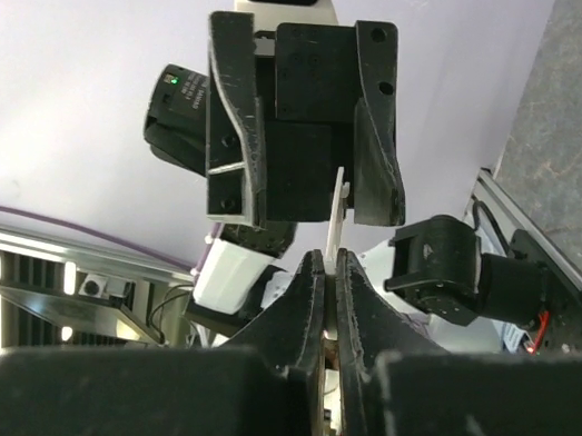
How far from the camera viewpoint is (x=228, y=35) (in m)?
0.222

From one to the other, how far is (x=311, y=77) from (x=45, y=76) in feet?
2.162

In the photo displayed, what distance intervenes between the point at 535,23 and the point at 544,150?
228 mm

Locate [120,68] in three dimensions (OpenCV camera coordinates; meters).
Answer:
(-0.252, -0.224, 0.738)

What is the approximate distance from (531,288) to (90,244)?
0.700m

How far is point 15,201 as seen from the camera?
84.7 cm

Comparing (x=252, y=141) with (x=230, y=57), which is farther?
(x=230, y=57)

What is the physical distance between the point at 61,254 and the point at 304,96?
72.2 cm

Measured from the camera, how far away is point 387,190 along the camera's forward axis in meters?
0.171

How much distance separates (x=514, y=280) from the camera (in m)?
0.426

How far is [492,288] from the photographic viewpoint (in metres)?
0.424

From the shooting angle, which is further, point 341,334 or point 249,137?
point 249,137

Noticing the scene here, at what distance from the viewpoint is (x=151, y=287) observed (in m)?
0.841

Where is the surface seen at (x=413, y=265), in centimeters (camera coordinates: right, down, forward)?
(11.2, 4.3, 42.9)

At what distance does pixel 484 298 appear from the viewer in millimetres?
426

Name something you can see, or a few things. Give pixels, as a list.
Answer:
- cover (339, 210)

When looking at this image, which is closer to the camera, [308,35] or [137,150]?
[308,35]

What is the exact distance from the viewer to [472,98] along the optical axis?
0.679m
